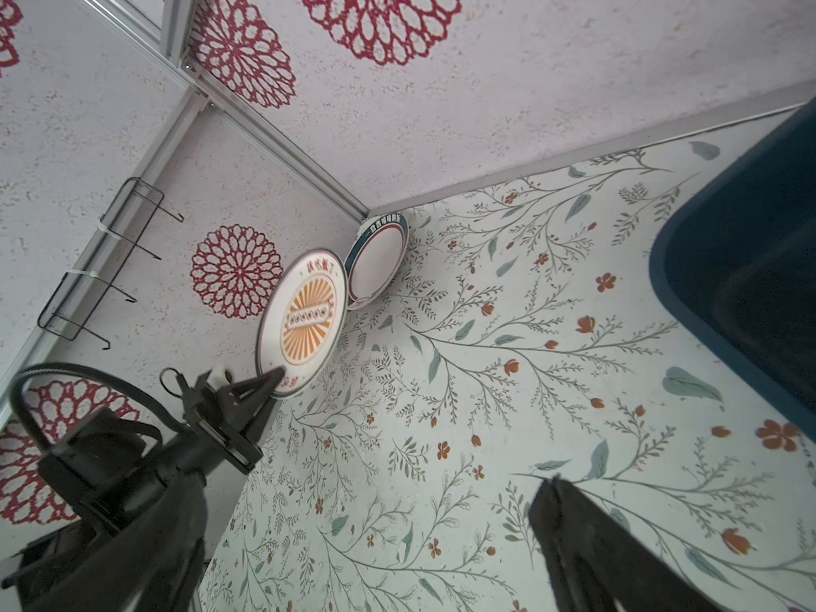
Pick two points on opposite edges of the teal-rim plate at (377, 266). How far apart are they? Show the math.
Physical size: about 17.8 cm
Opposite edges: (350, 309), (395, 213)
Apparent size = sqrt((395 - 350)^2 + (309 - 213)^2) = 106 px
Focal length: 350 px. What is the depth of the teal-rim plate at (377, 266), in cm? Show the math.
Depth = focal length * physical size / apparent size = 350 * 17.8 / 106 = 58.8 cm
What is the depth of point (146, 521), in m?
0.074
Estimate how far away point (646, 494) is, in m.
0.226
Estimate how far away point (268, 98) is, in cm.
59.8
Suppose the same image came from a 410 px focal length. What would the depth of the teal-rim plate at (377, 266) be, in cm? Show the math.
Depth = focal length * physical size / apparent size = 410 * 17.8 / 106 = 68.8 cm
